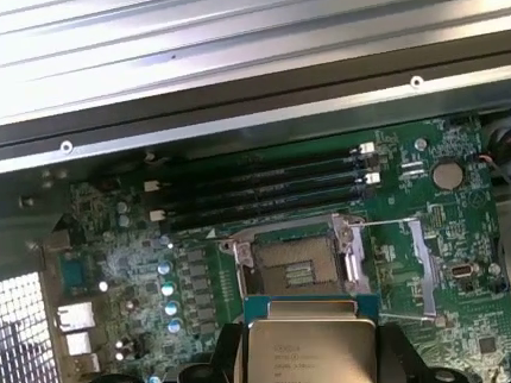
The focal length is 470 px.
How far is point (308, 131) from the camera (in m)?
0.30
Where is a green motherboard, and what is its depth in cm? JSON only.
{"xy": [151, 227], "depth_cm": 33.3}
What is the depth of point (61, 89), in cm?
36.1
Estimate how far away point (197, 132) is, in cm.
17.8
